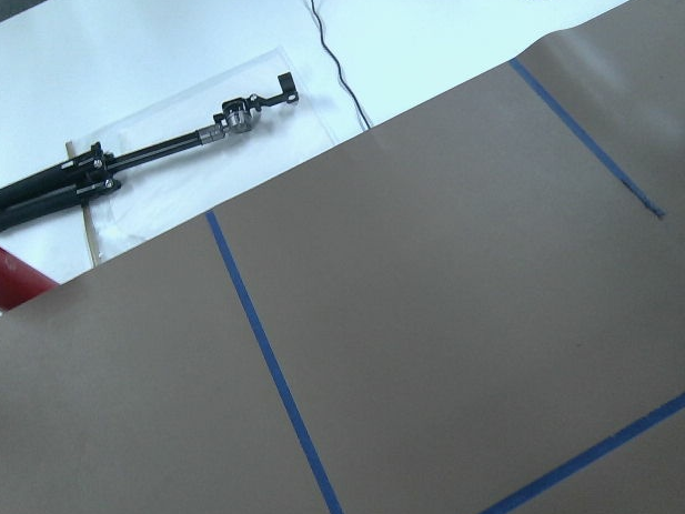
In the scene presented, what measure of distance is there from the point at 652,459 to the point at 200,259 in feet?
1.525

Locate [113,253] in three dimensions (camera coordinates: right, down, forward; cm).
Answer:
(-31.3, -0.4, 71.1)

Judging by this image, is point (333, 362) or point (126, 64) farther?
point (126, 64)

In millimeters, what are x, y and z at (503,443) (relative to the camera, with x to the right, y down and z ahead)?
(138, 160, 439)

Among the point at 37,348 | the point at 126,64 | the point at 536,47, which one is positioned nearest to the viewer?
the point at 37,348

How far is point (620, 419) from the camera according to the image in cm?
43.3

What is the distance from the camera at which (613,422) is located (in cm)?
43.3

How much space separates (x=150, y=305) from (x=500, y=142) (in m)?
0.420

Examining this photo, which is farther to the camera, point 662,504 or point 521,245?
point 521,245

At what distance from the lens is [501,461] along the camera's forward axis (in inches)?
17.06

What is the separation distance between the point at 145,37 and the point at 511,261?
2.420 ft

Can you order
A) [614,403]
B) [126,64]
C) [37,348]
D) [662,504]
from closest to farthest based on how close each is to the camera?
1. [662,504]
2. [614,403]
3. [37,348]
4. [126,64]

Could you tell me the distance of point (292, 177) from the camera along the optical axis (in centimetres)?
59.6

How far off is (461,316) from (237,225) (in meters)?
0.263

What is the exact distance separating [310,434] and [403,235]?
21.9cm

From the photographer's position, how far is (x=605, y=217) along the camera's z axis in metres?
0.515

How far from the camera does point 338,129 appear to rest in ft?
2.447

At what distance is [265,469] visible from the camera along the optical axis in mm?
459

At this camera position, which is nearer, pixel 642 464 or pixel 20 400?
pixel 642 464

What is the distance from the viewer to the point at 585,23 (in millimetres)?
626

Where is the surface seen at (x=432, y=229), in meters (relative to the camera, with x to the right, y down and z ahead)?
(0.094, -0.029, 0.539)

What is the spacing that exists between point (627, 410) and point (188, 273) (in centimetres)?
44.4

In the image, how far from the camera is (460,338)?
1.590ft
